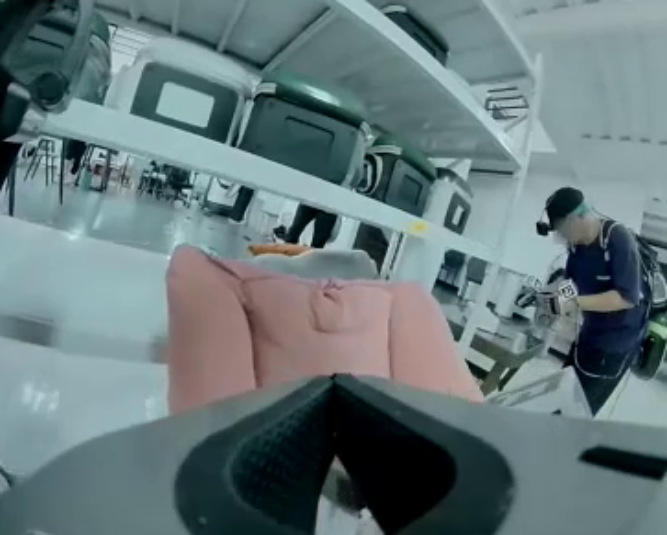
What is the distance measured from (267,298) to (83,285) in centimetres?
46.4

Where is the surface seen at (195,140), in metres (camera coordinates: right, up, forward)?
(-0.222, 0.200, 0.386)

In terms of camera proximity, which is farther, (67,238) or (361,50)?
(67,238)

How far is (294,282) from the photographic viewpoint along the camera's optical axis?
483mm

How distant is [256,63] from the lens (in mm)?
835

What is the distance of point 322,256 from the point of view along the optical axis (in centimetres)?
129.9

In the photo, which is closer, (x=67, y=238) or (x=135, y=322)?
(x=135, y=322)

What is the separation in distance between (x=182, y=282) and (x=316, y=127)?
17.53 inches

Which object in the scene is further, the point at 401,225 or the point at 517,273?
the point at 517,273

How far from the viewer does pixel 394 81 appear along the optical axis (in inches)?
28.53

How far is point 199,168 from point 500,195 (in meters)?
4.77

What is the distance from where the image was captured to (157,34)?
637 mm

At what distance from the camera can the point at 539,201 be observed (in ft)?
11.95

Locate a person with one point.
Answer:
(601, 298)

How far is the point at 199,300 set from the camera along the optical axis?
316 millimetres

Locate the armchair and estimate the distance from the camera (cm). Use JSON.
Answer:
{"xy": [283, 330], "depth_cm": 42.6}

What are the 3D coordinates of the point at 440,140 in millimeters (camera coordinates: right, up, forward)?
(474, 549, 1094)

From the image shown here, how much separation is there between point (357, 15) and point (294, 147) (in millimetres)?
321

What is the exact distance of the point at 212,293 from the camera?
0.34 metres
